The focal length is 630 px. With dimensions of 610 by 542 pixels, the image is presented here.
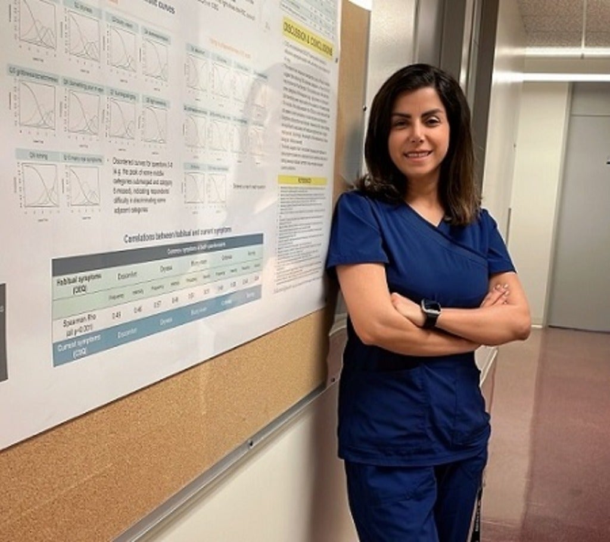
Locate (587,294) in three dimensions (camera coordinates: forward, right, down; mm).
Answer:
(6570, 2957, 247)

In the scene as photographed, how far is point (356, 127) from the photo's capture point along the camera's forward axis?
1635mm

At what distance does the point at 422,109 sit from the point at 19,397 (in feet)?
3.77

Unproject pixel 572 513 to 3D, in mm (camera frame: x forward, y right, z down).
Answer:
(2822, 1203, 1093)

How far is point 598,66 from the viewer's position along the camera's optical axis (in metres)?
5.97

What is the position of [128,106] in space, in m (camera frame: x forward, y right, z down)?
(0.77, -0.22, -0.20)

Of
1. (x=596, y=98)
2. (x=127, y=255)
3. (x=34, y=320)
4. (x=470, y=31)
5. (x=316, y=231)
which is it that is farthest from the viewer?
(x=596, y=98)

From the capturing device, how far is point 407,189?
1590 mm

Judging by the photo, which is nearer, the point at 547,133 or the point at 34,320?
the point at 34,320

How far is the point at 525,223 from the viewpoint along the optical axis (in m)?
6.55

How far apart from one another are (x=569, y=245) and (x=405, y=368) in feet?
18.7

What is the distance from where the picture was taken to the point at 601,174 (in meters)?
6.39

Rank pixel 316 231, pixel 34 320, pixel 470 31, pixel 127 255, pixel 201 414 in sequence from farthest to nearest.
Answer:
pixel 470 31
pixel 316 231
pixel 201 414
pixel 127 255
pixel 34 320

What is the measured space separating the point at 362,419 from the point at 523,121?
227 inches

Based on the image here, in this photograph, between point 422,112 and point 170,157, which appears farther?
point 422,112

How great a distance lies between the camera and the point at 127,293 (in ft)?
2.62

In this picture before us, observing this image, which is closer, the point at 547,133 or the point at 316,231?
the point at 316,231

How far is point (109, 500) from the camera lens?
0.82m

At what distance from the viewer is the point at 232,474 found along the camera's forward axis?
114cm

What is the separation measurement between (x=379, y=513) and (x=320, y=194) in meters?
0.74

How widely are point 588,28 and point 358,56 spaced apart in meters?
4.15

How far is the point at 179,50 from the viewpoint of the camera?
2.79ft

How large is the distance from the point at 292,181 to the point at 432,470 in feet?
2.49
